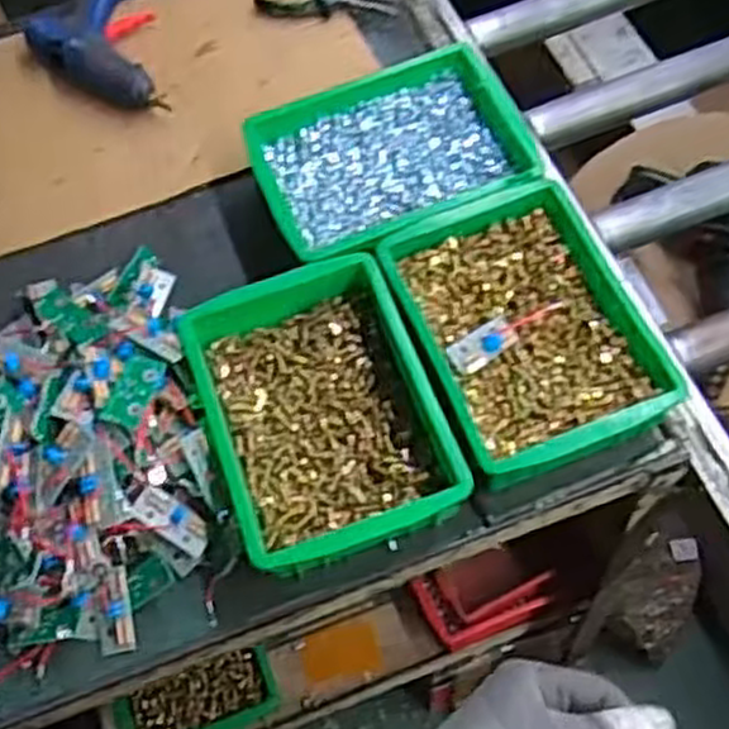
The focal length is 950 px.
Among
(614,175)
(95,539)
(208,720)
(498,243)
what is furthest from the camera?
(614,175)

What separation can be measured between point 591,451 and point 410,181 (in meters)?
0.304

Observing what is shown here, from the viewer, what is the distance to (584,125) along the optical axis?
3.427 feet

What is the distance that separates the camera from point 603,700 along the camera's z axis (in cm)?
48.6

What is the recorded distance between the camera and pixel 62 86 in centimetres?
99.1

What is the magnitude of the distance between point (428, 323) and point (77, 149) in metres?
0.420

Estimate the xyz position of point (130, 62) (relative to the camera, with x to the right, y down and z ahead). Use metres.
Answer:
(-0.239, -0.309, 0.966)

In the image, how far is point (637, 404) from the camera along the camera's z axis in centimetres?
76.8

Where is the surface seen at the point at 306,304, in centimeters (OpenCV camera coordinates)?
(-5.1, -5.3, 84.1)

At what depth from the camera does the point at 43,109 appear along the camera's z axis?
3.237 ft

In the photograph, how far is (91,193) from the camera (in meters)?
0.950

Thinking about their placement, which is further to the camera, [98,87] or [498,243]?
[98,87]

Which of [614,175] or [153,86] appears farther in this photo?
[614,175]

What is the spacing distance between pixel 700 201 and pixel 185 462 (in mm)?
557

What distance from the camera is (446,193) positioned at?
892mm

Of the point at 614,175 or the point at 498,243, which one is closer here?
the point at 498,243

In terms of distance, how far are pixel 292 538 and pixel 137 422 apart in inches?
6.19

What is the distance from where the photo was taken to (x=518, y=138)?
0.889 meters

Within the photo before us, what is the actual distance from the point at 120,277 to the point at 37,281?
10.0cm

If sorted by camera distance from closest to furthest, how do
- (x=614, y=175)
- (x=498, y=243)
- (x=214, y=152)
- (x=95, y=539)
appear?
(x=95, y=539) → (x=498, y=243) → (x=214, y=152) → (x=614, y=175)

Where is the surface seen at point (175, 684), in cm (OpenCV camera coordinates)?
(-21.6, 36.5, 107.6)

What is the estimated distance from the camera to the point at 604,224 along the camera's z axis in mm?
968

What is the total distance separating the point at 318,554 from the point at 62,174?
482 mm
